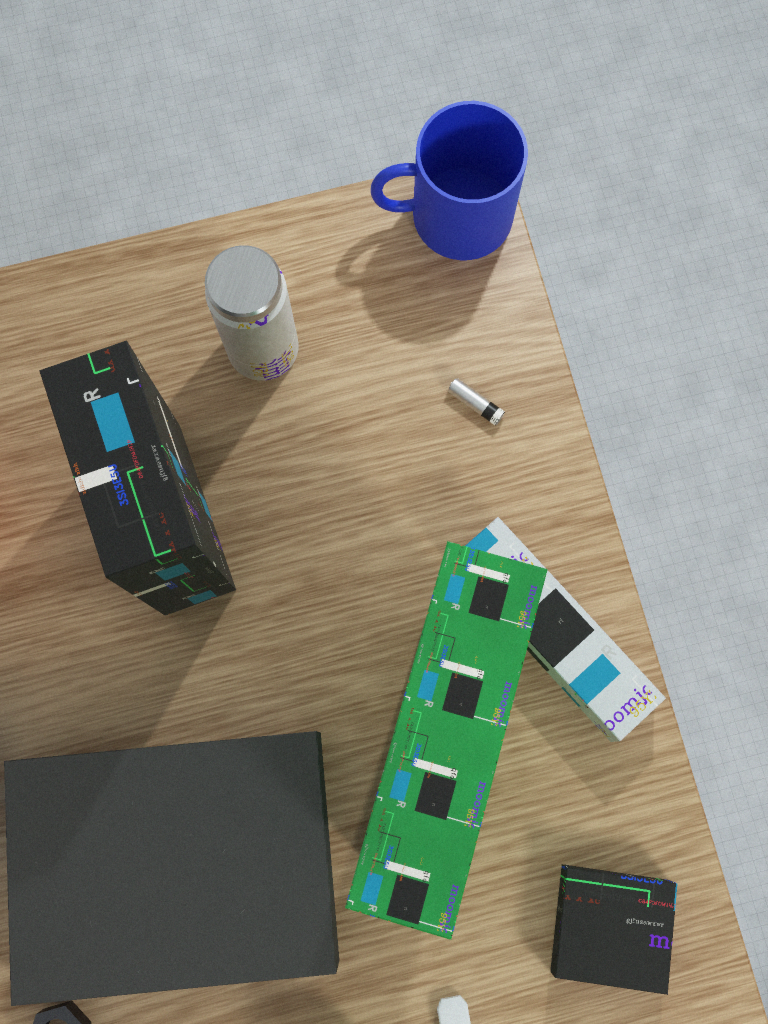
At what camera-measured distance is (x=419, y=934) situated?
0.910 meters

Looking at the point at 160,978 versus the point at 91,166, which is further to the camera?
the point at 91,166

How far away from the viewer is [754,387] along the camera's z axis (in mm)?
1943

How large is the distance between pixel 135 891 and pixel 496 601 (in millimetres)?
406

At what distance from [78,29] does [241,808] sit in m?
1.669

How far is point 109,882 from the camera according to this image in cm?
86.1

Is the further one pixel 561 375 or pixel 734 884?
pixel 734 884

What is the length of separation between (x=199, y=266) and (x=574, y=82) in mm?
1264

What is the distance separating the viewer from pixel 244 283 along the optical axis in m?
0.861

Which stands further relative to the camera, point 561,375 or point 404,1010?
point 561,375

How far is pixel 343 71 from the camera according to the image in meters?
2.062

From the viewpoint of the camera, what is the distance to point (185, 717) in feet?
3.097

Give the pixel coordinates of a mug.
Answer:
(462,168)

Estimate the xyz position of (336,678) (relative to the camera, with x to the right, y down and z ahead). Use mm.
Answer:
(-38, 134, 950)

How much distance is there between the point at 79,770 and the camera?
87.8cm

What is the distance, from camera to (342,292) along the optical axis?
101.7 centimetres

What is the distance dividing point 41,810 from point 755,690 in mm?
1280

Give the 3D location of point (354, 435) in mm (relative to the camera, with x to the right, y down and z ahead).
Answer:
(-25, -64, 991)
